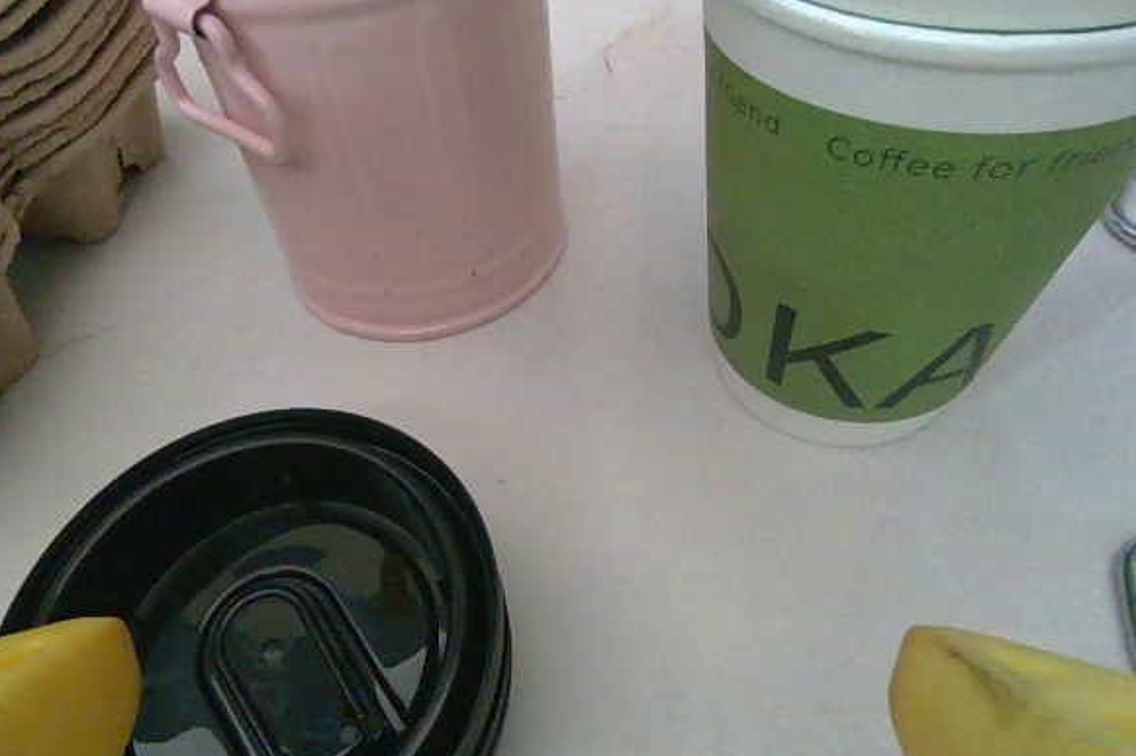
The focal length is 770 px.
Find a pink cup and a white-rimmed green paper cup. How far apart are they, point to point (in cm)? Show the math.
Pink cup: at (373, 47), depth ~ 15.9 cm
White-rimmed green paper cup: at (907, 175), depth ~ 12.0 cm
Offset in the image plane ~ 9.8 cm
Depth offset = 15.9 - 12.0 = 3.9 cm
Distance = sqrt(offset in the image plane**2 + depth offset**2) = sqrt(9.8**2 + 3.9**2) = 10.5 cm
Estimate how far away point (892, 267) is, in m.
0.136
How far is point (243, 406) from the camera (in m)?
0.220
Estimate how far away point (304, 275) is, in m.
0.225
